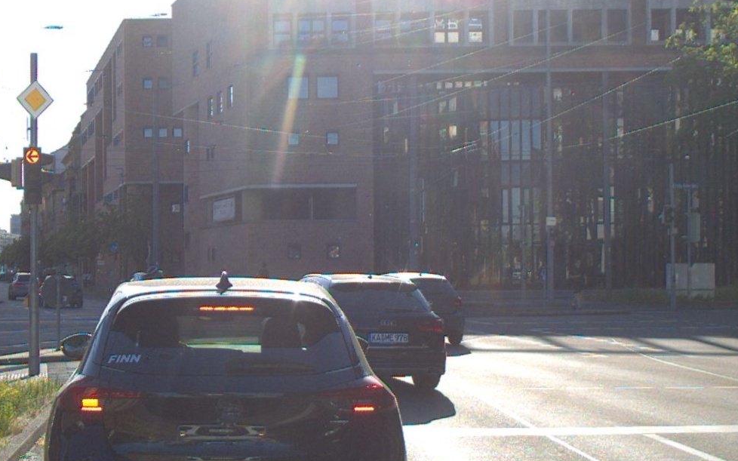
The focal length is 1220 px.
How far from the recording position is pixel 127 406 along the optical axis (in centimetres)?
537

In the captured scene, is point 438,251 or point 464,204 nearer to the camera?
point 438,251

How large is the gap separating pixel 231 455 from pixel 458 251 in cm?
6856

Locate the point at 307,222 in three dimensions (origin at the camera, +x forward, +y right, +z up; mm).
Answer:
(74749, -3795, 440)

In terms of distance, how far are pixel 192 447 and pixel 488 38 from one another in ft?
238

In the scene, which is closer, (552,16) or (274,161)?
(274,161)

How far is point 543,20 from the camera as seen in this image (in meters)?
81.3

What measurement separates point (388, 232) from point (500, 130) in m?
9.28

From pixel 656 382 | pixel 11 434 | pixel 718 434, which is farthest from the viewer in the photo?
pixel 656 382

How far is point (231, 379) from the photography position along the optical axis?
5243mm

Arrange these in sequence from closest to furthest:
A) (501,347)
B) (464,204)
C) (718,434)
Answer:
(718,434) < (501,347) < (464,204)

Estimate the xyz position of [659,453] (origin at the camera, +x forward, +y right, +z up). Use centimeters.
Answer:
(1060, 245, -180)

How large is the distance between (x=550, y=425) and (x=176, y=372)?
7651 mm

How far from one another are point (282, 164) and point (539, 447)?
2544 inches

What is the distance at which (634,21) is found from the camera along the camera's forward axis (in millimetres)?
78076

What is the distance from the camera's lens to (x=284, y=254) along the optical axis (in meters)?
74.6

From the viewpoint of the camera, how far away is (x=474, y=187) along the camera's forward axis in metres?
73.7

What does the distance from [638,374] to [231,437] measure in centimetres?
1432

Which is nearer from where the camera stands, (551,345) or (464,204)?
(551,345)

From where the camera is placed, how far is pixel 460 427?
12.0 meters

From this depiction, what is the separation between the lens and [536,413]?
1341 cm

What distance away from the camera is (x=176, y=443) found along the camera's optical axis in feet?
17.2

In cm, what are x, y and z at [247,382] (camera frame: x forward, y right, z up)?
(512, -51, -61)
